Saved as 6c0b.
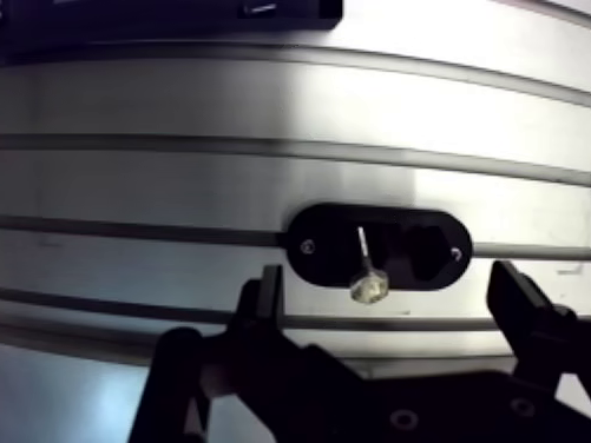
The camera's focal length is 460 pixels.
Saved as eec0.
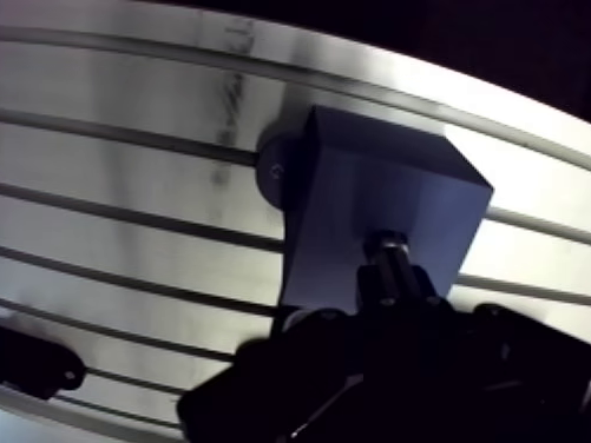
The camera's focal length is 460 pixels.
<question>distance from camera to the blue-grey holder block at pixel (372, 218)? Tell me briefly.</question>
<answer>18 centimeters, roughly.</answer>
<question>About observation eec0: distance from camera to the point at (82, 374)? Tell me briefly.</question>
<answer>Roughly 32 centimeters.</answer>
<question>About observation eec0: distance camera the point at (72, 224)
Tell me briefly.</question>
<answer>Close to 26 centimeters.</answer>
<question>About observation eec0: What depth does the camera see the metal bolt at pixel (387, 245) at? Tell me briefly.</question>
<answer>Close to 18 centimeters.</answer>
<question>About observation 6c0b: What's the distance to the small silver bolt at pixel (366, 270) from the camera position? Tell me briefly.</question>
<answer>Maybe 20 centimeters.</answer>
